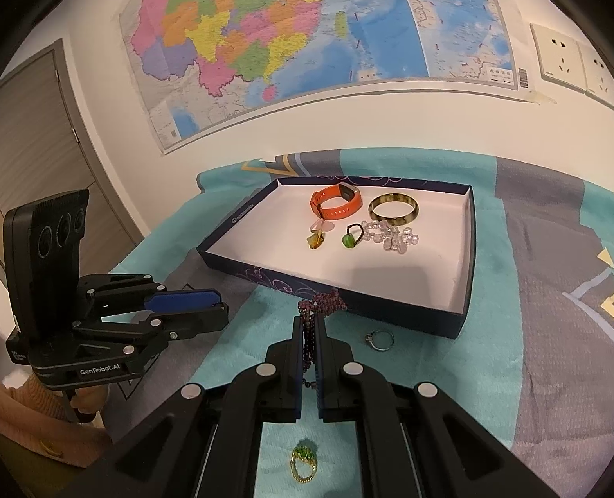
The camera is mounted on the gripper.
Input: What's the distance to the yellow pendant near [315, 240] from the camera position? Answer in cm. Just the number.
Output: 26.5
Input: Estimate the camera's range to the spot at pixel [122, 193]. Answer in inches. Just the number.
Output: 43.4
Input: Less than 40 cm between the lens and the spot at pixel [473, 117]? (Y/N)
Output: Y
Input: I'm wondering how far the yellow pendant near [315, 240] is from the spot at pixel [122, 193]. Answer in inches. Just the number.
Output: 56.6
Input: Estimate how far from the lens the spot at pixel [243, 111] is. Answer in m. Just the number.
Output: 0.434
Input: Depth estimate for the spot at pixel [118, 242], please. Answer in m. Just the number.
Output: 1.130
